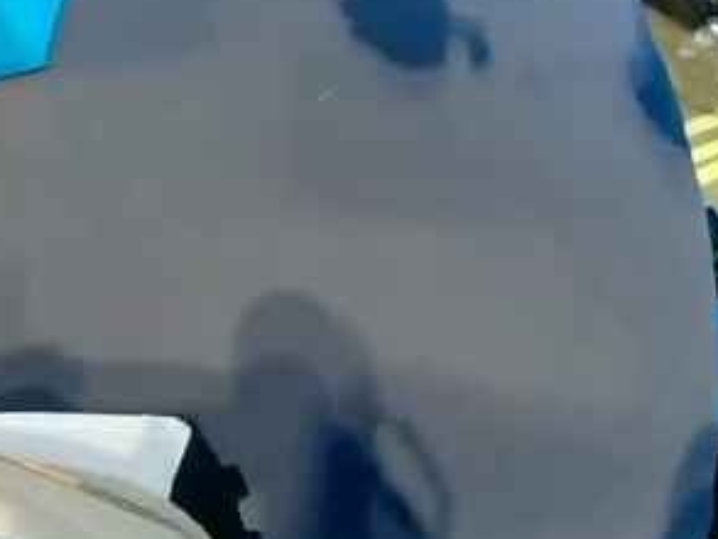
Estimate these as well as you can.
(1) camera to pixel 1,290 distance pls
Round it. Answer in a sentence.
Solution: Pixel 1,290 sits about 0.34m away.
(2) camera to pixel 667,243 distance pls
Round it. Answer in a sentence.
Solution: Pixel 667,243 sits about 0.44m away.
(3) camera to pixel 256,349 distance pls
Round it. Answer in a sentence.
Solution: Pixel 256,349 sits about 0.36m away.
(4) camera to pixel 221,106 distance pls
Round it. Answer in a sentence.
Solution: Pixel 221,106 sits about 0.40m away.
(5) camera to pixel 47,64 distance pls
Round it. Answer in a sentence.
Solution: Pixel 47,64 sits about 0.39m away.
